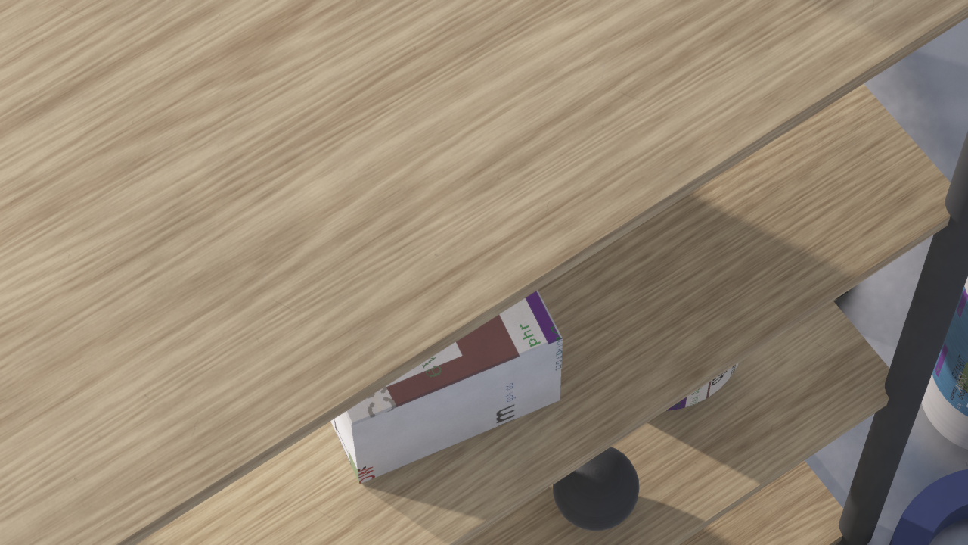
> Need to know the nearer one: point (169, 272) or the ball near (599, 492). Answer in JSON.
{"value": "point (169, 272)"}
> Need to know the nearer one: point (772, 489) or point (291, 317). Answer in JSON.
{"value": "point (291, 317)"}
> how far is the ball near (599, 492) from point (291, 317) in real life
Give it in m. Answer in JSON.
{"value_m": 0.36}
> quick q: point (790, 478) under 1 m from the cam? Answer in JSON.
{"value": false}
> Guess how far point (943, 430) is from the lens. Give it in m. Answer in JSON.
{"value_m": 1.42}
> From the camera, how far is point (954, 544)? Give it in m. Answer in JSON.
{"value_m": 1.39}
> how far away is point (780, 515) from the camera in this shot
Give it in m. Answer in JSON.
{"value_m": 1.39}
